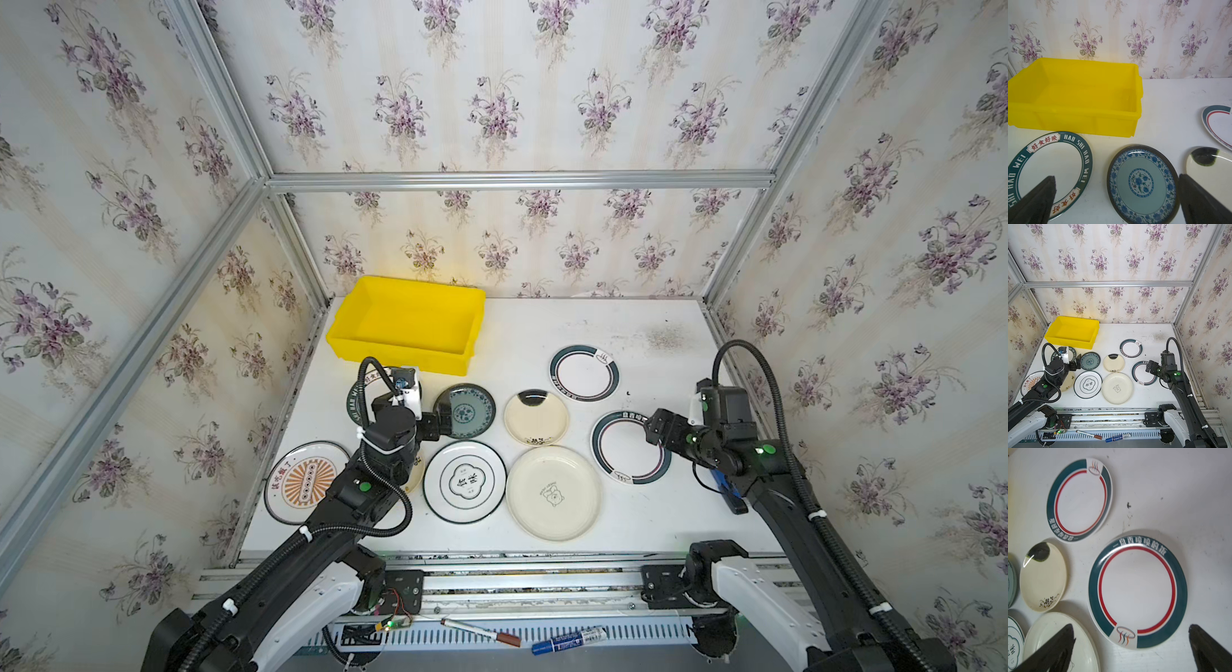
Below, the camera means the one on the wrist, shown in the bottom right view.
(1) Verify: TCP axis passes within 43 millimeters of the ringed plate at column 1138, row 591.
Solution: no
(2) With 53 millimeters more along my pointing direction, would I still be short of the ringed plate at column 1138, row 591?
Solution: yes
